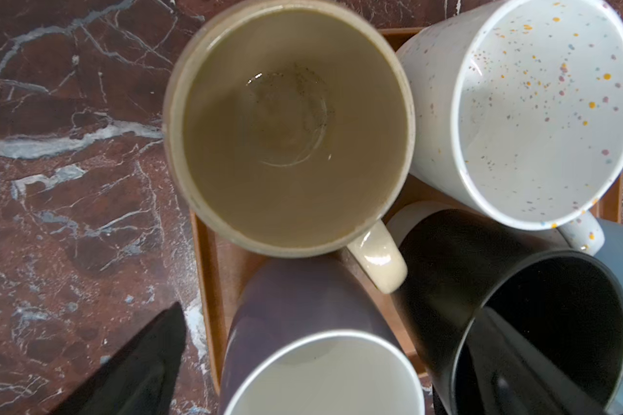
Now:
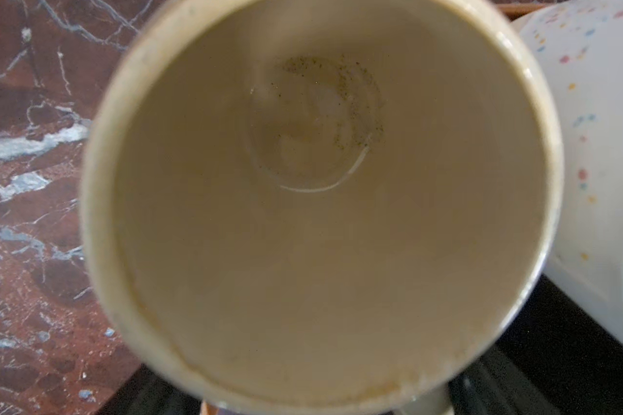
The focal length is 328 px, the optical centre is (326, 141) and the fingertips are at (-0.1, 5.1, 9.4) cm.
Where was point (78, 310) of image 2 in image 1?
[103, 281]
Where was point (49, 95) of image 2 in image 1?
[89, 103]
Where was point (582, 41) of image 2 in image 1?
[433, 41]
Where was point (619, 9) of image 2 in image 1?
[450, 22]
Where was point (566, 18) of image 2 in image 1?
[431, 30]
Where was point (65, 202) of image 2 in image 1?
[97, 188]
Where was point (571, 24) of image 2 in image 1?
[431, 33]
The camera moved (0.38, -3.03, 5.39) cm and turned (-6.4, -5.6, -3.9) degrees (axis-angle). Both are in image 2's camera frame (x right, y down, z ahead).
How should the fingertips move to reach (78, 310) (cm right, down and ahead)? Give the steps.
In image 1: (103, 281)
Lens distortion: small
Corrected for the turn = (103, 281) rotated by (6.4, 5.6, 3.9) degrees = (147, 220)
Parallax in y = 220 − 310 = -90 px
Pixels from centre = 220 − 141 = 79 px
Depth = (focal length × move down − pixels from centre × move ahead) ÷ parallax = (328 × (-3.03) − 79 × 5.39) ÷ (-90) = (-993.84 − 425.81) ÷ (-90) = -1419.65 ÷ (-90) = 15.8 cm
Right of the camera ≈ -12.0 cm
Down from the camera ≈ 7.7 cm
Offset = (right, down, depth) − fingertips = (-12.0, 7.7, 15.8) − (-0.1, 5.1, 9.4) = (-11.9, 2.6, 6.4) cm
Would closing now pinch that exact spot? no
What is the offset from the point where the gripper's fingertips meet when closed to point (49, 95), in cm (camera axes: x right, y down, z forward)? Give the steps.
In image 1: (89, 103)
Lens distortion: small
Corrected for the turn = (89, 103) rotated by (6.4, 5.6, 3.9) degrees = (134, 54)
Parallax in x = 134 − 49 = 85 px
Pixels from centre = 134 − 326 = -192 px
Depth = (focal length × move right − pixels from centre × move ahead) ÷ parallax = (328 × 0.38 − (-192) × 5.39) ÷ 85 = (124.64 − (-1034.88)) ÷ 85 = 1159.52 ÷ 85 = 13.6 cm
Right of the camera = (x − centre x) × depth ÷ focal length = (49 − 326) × 13.6 ÷ 328 = -11.5 cm
Down from the camera = (y − centre y) × depth ÷ focal length = (95 − 141) × 13.6 ÷ 328 = -1.9 cm
Offset = (right, down, depth) − fingertips = (-11.5, -1.9, 13.6) − (-0.1, 5.1, 9.4) = (-11.4, -7.0, 4.2) cm
Would closing now pinch that exact spot? no
